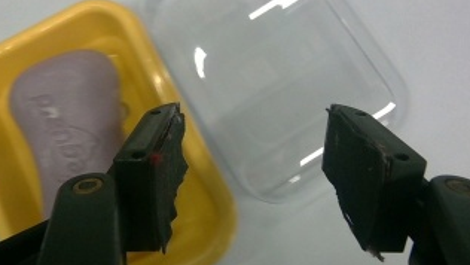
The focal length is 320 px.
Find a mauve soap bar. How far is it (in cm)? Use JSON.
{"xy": [69, 119], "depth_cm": 13.0}
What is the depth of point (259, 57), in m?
0.174
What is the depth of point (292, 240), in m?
0.160
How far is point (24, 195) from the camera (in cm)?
14.9
